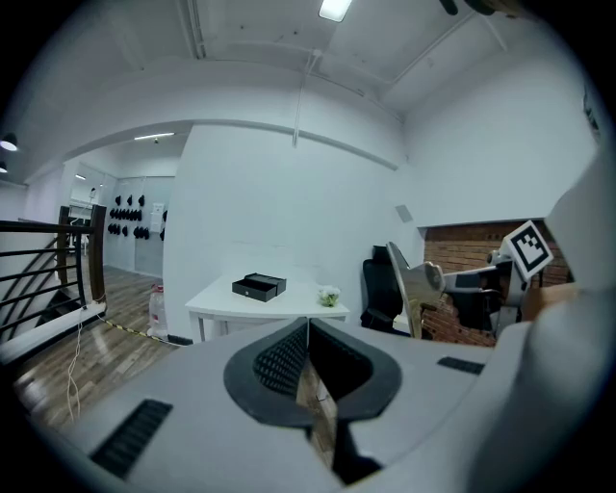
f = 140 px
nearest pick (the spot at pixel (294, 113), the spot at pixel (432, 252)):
The spot at pixel (294, 113)
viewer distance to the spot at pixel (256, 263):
1.16 m
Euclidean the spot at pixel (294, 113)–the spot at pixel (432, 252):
2.11 m
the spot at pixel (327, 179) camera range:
1.30 m
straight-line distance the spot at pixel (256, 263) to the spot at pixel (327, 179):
1.00 m
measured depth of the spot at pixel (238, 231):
1.12 m
